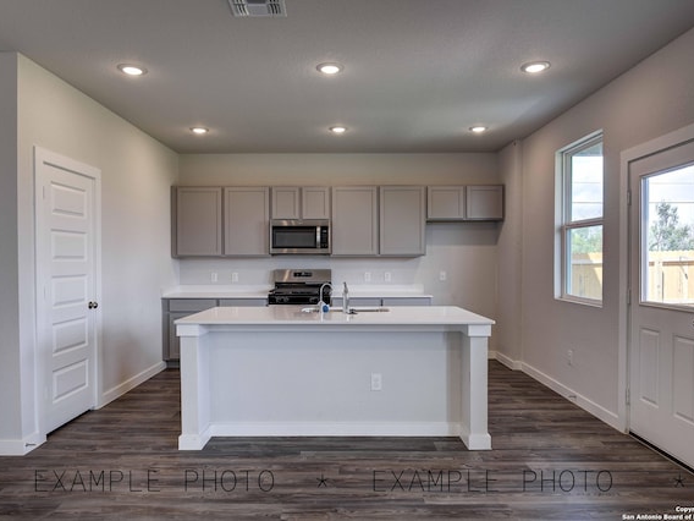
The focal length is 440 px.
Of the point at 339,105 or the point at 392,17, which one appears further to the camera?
the point at 339,105

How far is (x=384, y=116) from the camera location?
13.7 feet

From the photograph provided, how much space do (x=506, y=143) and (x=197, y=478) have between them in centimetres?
468

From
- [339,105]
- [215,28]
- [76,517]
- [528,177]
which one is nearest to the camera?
[76,517]

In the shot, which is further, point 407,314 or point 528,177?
point 528,177

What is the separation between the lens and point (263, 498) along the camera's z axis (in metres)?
2.33

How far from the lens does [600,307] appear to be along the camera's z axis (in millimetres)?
3572

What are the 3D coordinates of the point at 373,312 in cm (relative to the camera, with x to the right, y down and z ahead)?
(20, 39, 331)

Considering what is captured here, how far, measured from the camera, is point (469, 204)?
17.7 ft

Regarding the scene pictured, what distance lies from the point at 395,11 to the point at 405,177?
130 inches

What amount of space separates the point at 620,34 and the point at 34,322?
13.9 ft

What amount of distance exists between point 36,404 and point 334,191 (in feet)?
11.8

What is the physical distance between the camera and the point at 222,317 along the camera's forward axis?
3.01m

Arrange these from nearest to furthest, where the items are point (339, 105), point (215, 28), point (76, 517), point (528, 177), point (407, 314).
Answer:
1. point (76, 517)
2. point (215, 28)
3. point (407, 314)
4. point (339, 105)
5. point (528, 177)

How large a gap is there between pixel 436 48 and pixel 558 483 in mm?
2727

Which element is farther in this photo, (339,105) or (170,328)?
(170,328)

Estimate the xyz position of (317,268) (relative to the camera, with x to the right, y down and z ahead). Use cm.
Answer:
(-39, 10, 561)

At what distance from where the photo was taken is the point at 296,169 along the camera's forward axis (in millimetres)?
5633

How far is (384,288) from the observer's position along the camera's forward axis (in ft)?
18.5

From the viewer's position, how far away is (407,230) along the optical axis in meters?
5.34

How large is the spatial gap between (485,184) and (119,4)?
4411 millimetres

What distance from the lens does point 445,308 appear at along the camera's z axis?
11.6 ft

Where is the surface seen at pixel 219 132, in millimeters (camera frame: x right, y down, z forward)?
(-1375, -1373, 4646)
